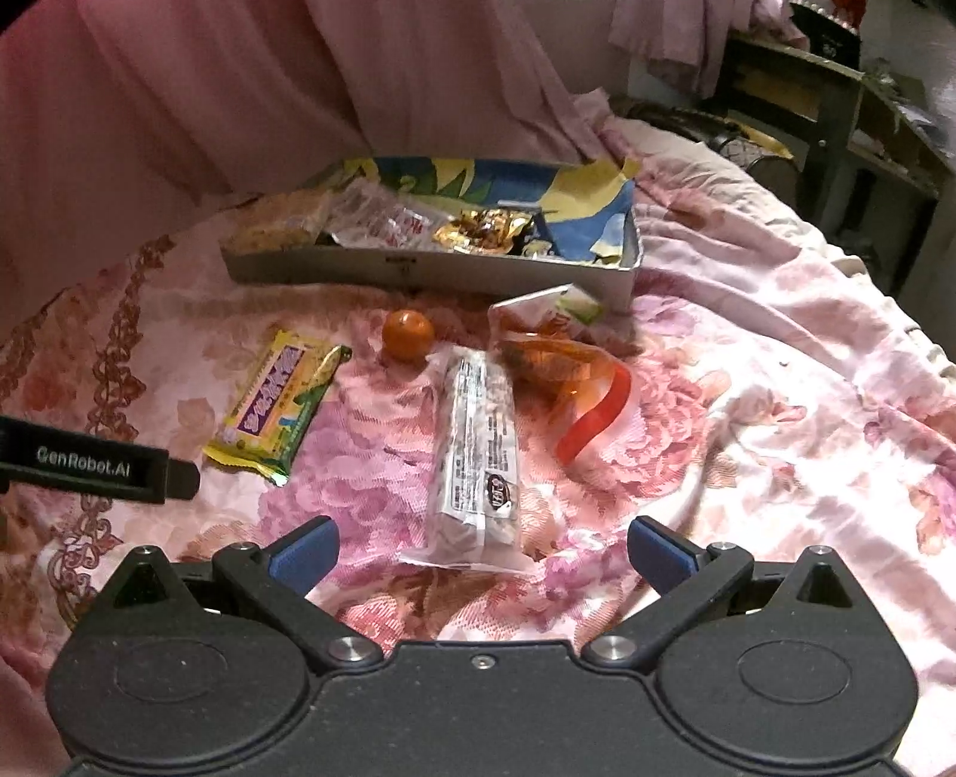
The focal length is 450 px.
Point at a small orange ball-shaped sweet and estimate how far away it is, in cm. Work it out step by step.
Pixel: (408, 335)
Edge pixels: (408, 309), (408, 362)
Apparent size = 362 - 309 = 53 px
Real size ≈ 3.5 cm
Depth = focal length × real size / apparent size = 450 × 3.5 / 53 = 29.7 cm
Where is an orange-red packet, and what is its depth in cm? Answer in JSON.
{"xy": [568, 377], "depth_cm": 24.6}
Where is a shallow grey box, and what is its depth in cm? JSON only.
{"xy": [419, 272], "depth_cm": 31.2}
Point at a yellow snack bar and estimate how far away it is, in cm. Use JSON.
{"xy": [278, 401], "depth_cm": 25.3}
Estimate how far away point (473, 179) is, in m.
0.469
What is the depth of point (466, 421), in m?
0.228
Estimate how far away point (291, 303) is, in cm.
32.0
